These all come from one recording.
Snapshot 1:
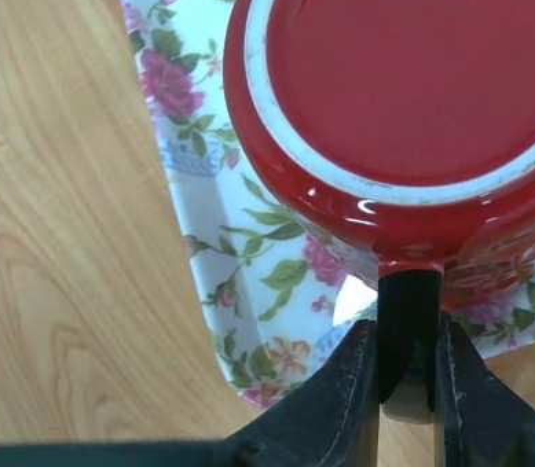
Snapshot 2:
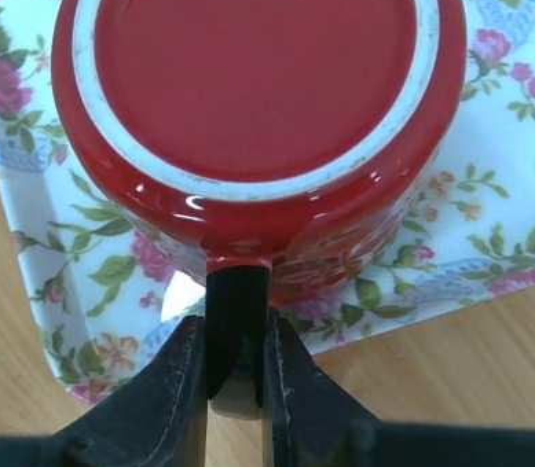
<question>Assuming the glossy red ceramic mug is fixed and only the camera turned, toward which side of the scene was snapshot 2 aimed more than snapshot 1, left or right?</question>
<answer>right</answer>
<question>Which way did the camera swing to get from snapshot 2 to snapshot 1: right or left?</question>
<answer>left</answer>
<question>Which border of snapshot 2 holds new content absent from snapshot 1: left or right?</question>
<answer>right</answer>
